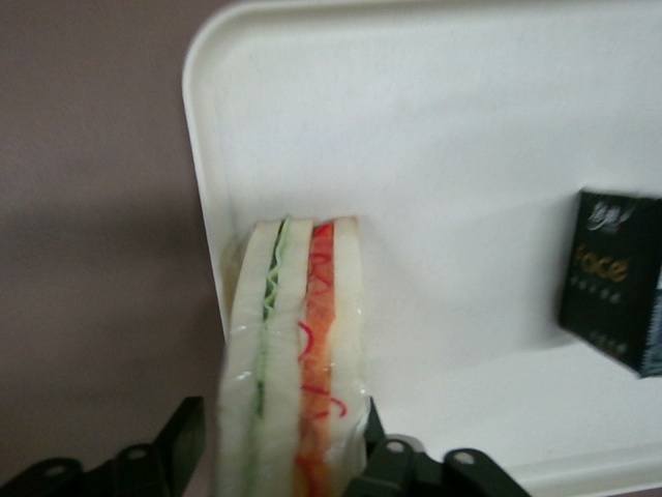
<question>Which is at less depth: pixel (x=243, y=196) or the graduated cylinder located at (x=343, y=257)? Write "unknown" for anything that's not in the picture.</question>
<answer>unknown</answer>
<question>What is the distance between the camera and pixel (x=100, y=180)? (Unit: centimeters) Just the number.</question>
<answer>18.0</answer>
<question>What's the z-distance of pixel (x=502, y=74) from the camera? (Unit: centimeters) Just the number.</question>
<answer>18.7</answer>
